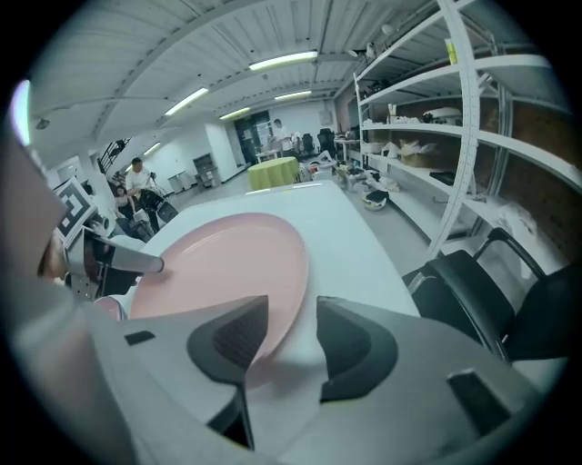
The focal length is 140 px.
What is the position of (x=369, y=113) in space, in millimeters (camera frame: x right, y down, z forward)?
(1415, -2096, 1810)

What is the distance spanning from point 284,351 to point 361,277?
0.114 m

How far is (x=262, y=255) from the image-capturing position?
0.590ft

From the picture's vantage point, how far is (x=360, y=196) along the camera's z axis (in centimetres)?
205.7

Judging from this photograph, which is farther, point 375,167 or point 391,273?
point 375,167

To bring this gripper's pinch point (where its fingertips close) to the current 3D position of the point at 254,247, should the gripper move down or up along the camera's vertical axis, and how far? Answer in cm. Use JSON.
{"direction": "up", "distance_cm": 2.7}

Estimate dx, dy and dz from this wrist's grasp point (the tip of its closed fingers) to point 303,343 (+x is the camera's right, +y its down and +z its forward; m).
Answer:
(0.018, 0.050, -0.004)

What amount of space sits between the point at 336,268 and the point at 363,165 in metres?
3.120

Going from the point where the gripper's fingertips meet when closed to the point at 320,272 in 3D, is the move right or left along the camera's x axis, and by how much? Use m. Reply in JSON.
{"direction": "right", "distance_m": 0.044}

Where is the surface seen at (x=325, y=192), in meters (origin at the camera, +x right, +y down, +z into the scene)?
(0.091, -0.099, 0.351)

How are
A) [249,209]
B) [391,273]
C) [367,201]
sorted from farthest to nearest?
[367,201], [249,209], [391,273]

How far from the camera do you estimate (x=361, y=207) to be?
181.1 cm

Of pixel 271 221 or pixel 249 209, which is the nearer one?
pixel 271 221

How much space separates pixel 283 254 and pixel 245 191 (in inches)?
145.38

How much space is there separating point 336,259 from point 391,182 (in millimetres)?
2141

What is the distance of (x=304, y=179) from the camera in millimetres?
2756

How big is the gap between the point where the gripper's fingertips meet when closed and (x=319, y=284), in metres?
0.060

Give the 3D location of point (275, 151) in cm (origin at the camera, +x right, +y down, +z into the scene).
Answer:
(-46.3, -229.3, 367.7)

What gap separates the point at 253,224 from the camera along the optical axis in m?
0.227

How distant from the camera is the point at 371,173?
2.037m

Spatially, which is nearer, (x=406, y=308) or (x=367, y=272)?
(x=406, y=308)

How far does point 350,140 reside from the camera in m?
3.287

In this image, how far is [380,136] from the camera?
228.2 centimetres

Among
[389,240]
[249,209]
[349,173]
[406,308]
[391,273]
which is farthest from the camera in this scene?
[349,173]

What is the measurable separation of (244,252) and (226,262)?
2.9 cm

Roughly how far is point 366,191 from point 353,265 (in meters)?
2.080

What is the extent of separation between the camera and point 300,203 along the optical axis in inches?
12.68
